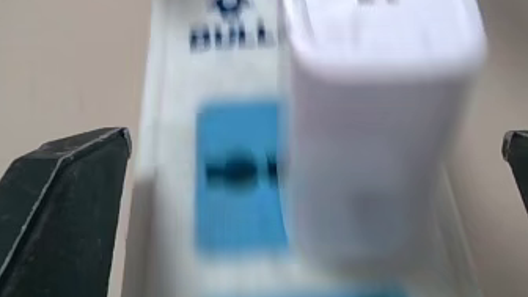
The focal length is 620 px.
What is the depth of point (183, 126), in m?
0.122
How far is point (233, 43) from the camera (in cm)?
13.6
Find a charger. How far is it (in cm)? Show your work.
Location: (377, 57)
Opposite edges: (286, 76), (479, 68)
Apparent size = √((479 - 286)² + (76 - 68)²) = 193 px
Actual size ≈ 2.5 cm
Distance from the camera = focal length × actual size / apparent size = 620 × 2.5 / 193 = 8.0 cm
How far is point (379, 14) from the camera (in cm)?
8.5
